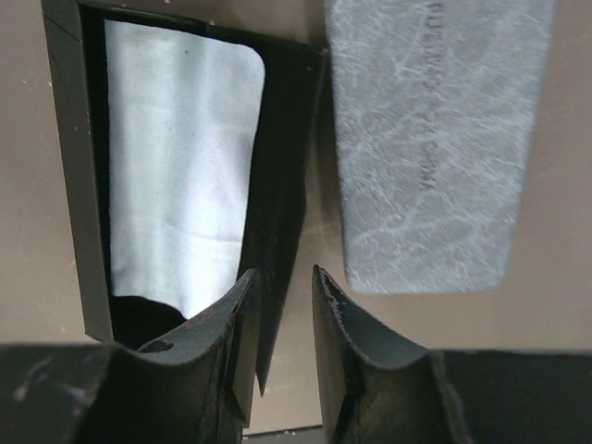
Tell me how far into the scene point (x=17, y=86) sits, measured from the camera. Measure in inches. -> About 6.3 in from the camera.
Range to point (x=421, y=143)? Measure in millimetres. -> 125 mm from the camera.
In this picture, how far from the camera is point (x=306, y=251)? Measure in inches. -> It's 7.5 in away.
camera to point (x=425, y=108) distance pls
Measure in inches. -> It's about 4.7 in away.
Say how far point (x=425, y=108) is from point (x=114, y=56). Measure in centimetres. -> My estimate is 12.2 cm.
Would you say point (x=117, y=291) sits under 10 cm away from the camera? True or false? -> false
